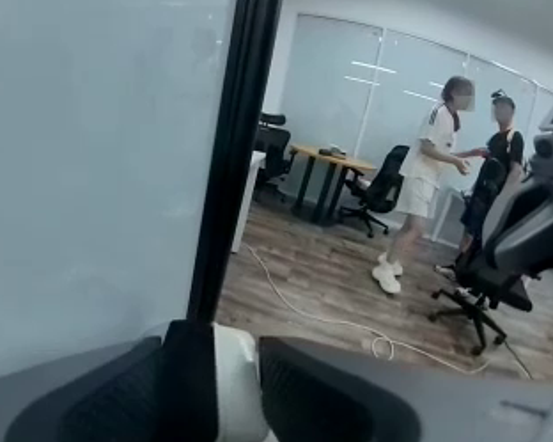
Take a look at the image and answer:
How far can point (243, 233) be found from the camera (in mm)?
2415

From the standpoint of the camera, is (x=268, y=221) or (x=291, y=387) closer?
(x=291, y=387)

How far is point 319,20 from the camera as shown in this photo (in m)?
3.095

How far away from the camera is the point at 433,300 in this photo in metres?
2.266

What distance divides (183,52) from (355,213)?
3.600 meters

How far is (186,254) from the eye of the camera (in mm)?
151

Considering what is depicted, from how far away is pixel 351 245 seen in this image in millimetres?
2842

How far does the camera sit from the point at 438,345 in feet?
5.725

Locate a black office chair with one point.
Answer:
[493,274]

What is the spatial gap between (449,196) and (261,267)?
9.438 feet

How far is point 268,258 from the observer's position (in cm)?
214.5

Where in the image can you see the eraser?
[229, 419]

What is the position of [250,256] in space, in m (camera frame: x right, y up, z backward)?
(-0.195, -0.279, -2.093)

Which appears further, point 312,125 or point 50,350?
point 312,125

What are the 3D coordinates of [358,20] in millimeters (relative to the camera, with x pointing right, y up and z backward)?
(1189, 2528, -3021)

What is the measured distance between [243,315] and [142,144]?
1.538 m

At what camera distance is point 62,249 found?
0.053 m

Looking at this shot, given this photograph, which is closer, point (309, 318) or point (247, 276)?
point (309, 318)

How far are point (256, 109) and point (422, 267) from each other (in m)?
3.172
